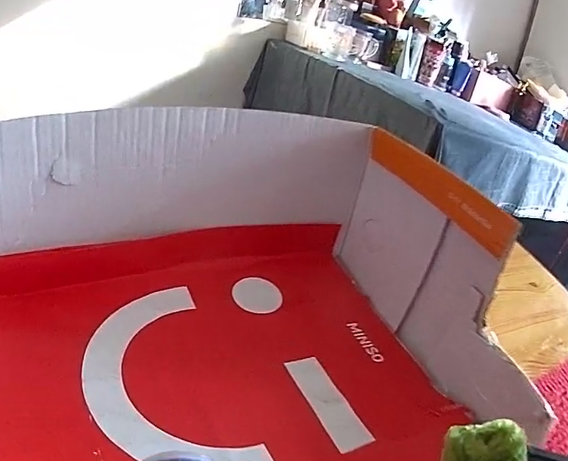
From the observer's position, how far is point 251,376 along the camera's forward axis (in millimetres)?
238

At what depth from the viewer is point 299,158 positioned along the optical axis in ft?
0.999

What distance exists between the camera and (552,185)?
3.768 feet

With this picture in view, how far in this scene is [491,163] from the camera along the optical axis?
96.3cm

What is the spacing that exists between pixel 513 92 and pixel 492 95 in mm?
117

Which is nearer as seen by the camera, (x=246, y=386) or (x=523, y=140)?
(x=246, y=386)

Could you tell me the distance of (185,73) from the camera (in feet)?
4.135

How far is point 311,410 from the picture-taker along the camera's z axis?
227 mm

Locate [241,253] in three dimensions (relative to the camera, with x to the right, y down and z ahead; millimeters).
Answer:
(-29, 16, 317)

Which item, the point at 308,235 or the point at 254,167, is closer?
the point at 254,167

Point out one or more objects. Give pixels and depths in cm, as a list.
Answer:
- green toy (486, 456): 11.3 cm
- cardboard box (148, 192): 26.7 cm

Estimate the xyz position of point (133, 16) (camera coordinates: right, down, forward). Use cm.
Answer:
(-35.0, -59.0, 109.5)

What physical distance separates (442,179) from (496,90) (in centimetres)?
140.8

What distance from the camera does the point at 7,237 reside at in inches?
9.01

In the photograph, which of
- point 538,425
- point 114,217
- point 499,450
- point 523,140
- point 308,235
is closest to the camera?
point 499,450

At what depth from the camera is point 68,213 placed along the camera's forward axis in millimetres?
245

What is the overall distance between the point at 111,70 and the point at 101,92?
6.7 cm

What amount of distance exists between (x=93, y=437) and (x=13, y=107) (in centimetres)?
113.9
